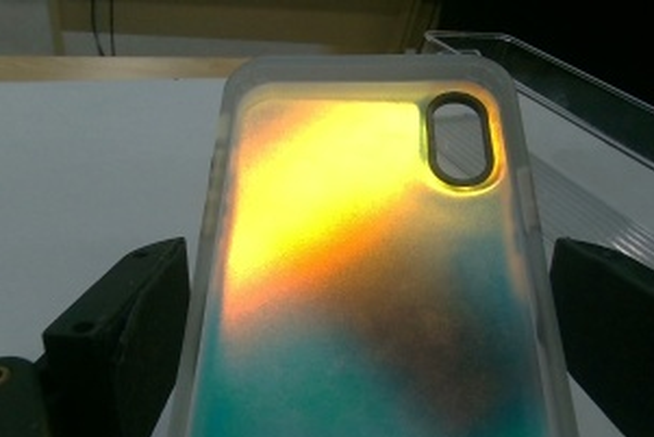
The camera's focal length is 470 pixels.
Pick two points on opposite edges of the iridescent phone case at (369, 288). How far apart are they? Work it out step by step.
Physical size ≈ 6.3 cm
Opposite edges: (194, 288), (548, 288)
Size in the image = 548 − 194 = 354 px
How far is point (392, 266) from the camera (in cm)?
8.4
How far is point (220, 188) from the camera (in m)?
0.094
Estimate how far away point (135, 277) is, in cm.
7.7
